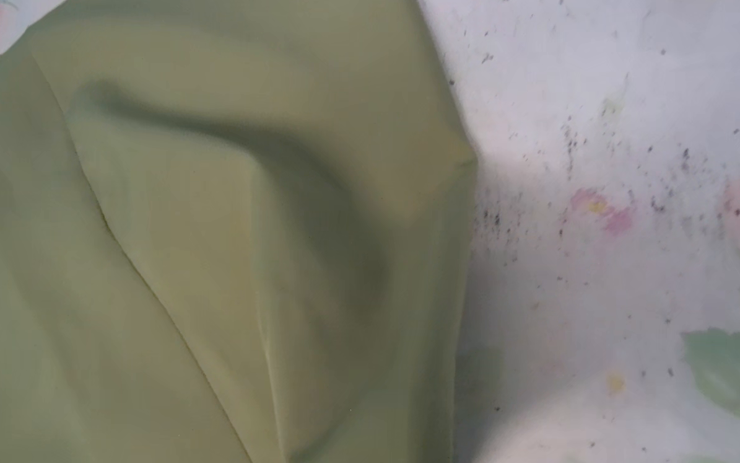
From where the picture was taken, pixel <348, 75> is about 23 centimeters away.
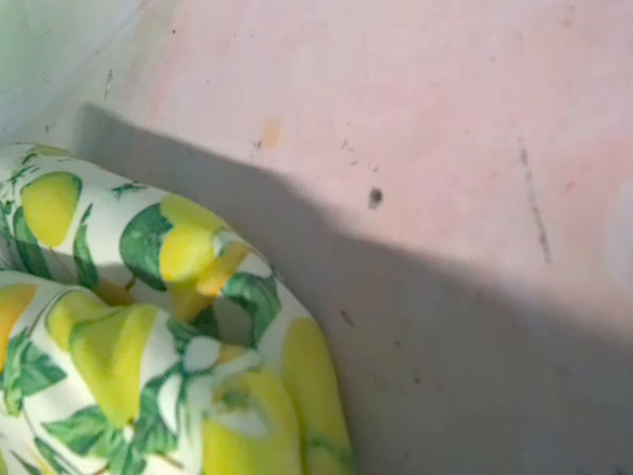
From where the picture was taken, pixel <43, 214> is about 14 centimeters away.
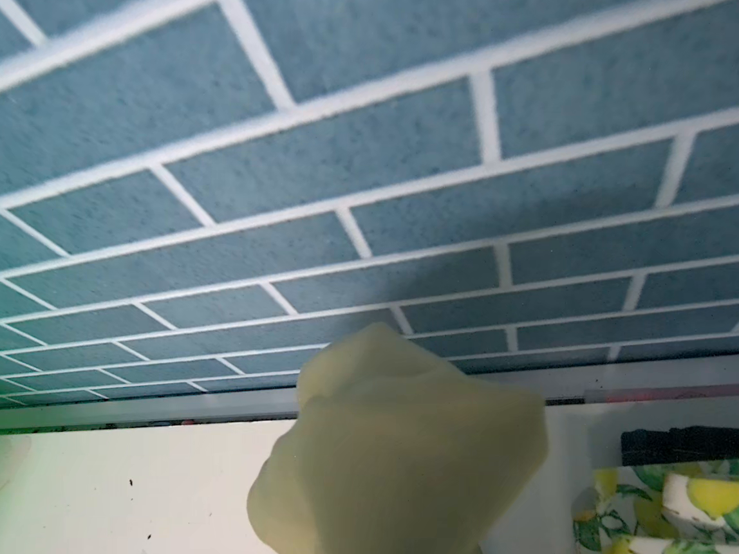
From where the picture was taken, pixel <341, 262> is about 22 centimeters away.
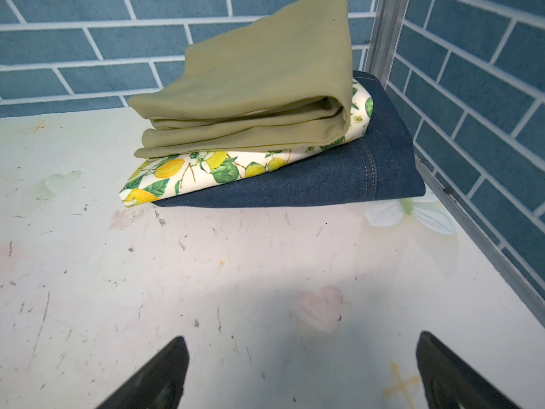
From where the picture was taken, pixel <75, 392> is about 15 centimeters away.
